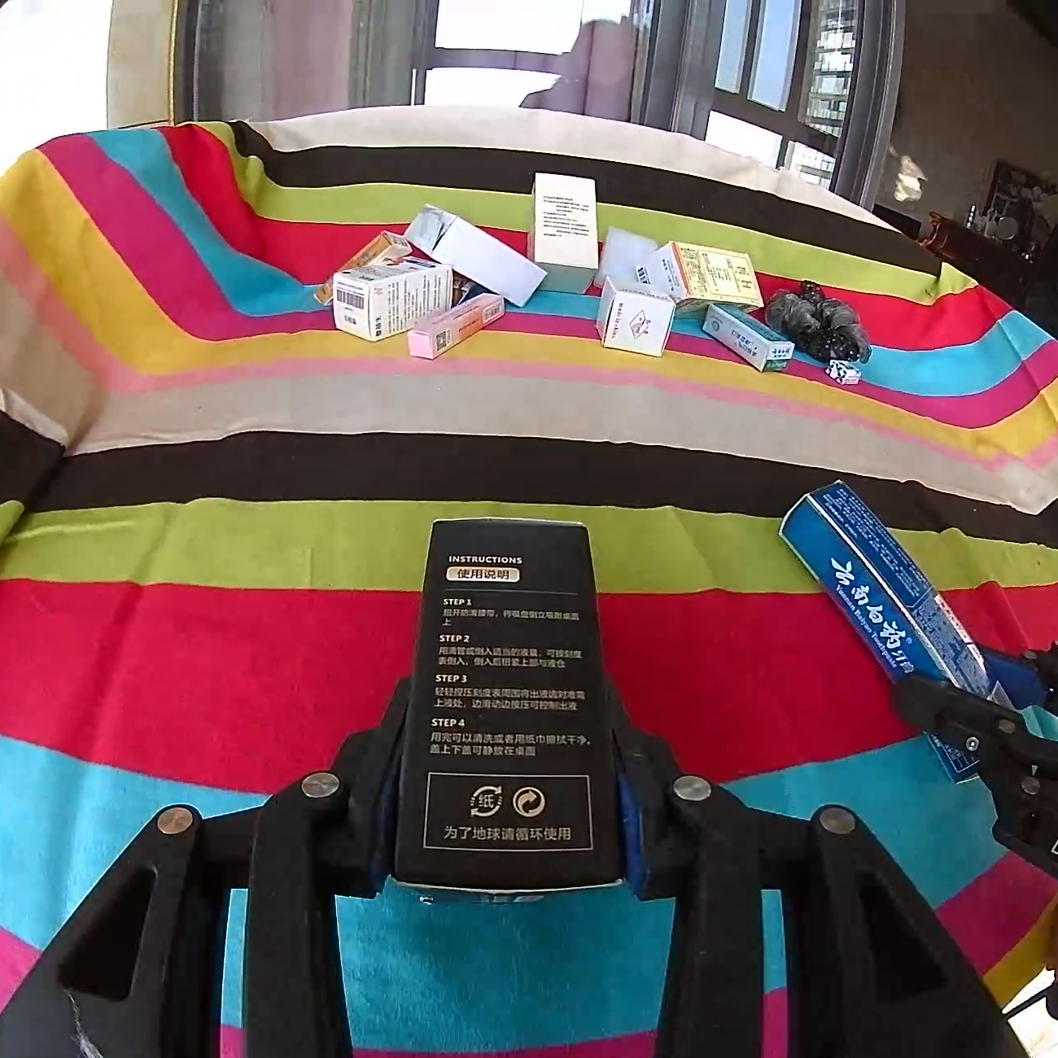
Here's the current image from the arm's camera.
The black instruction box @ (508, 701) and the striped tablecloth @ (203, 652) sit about 10 cm from each other.
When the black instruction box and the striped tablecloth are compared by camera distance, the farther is the striped tablecloth.
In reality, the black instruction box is 4 cm wide.
